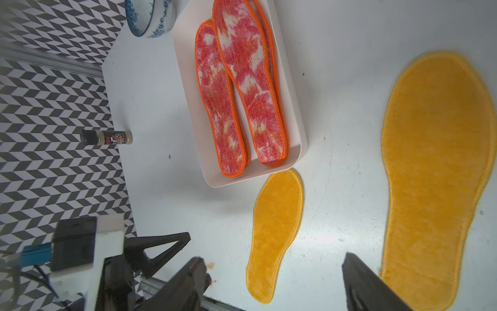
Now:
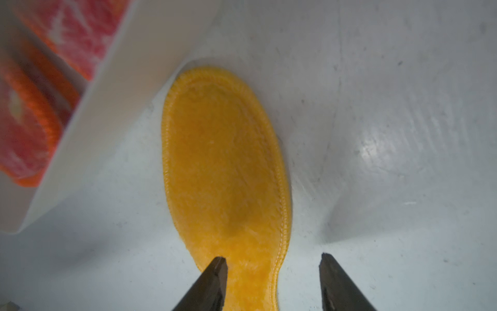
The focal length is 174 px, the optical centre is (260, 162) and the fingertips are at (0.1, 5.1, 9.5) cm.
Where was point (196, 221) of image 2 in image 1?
[259, 221]
